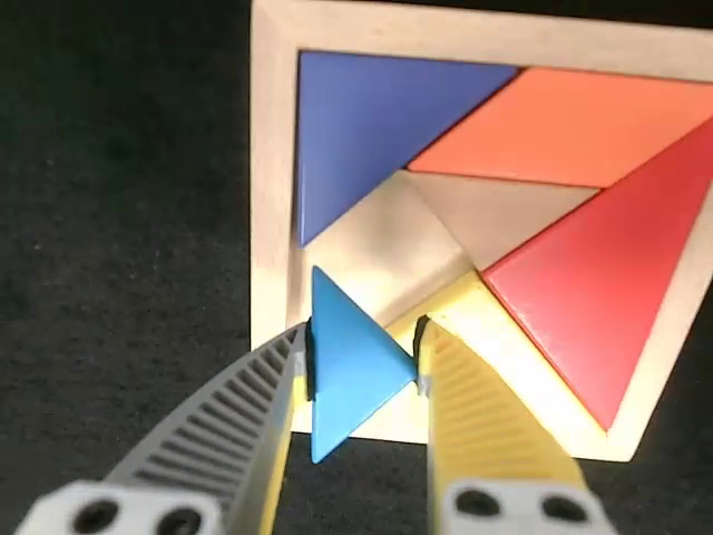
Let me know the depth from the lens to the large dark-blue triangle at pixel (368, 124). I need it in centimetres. 12 cm
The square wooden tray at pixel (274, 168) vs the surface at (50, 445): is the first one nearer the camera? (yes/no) yes
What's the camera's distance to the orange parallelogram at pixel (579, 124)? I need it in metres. 0.12 m
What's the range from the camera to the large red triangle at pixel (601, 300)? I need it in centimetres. 14 cm
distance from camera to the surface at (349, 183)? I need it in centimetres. 13 cm
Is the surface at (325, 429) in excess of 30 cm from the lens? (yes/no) no
